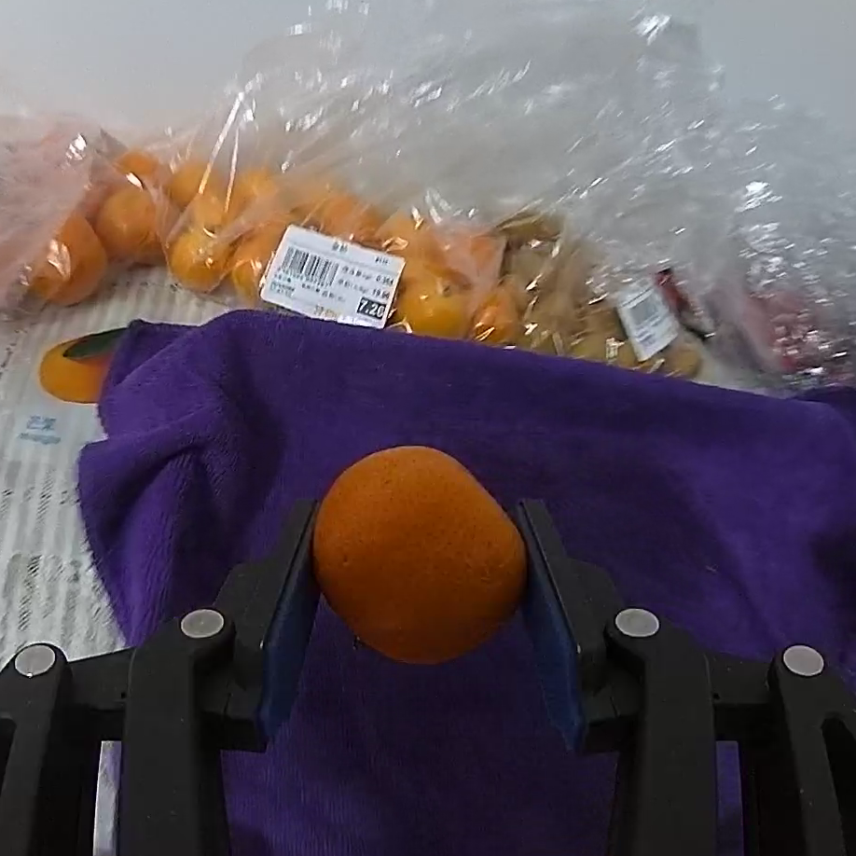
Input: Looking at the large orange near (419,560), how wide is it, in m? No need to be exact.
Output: Maybe 0.04 m.
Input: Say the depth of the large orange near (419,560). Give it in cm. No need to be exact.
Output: Depth: 9 cm.
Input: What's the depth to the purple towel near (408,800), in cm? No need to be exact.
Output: 13 cm from the camera.
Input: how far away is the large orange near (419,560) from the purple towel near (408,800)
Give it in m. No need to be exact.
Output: It comes to 0.10 m.
